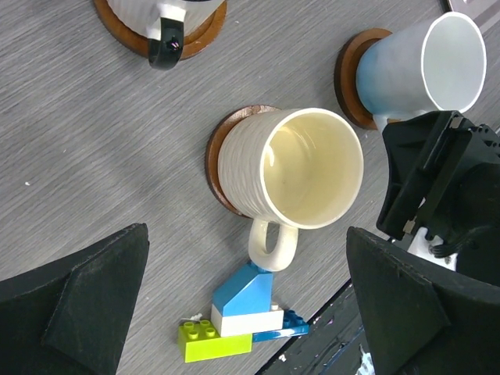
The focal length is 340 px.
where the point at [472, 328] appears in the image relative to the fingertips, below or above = below
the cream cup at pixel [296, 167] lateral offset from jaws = right 1.8 inches
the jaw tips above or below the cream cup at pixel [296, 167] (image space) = below
